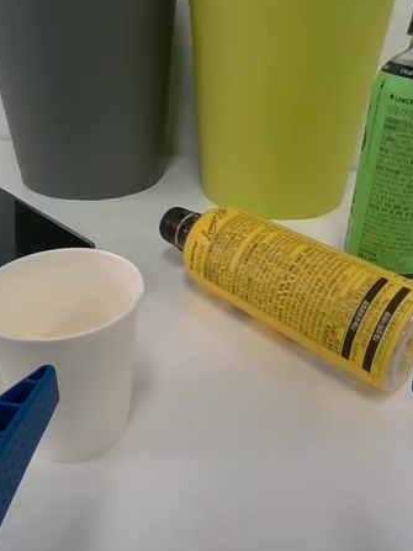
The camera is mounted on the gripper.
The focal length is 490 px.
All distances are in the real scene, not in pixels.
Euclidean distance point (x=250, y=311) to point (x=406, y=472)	127mm
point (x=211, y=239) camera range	326mm
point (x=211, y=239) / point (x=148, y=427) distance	127mm
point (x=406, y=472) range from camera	237mm
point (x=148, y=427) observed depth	259mm
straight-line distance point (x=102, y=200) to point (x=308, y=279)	289mm
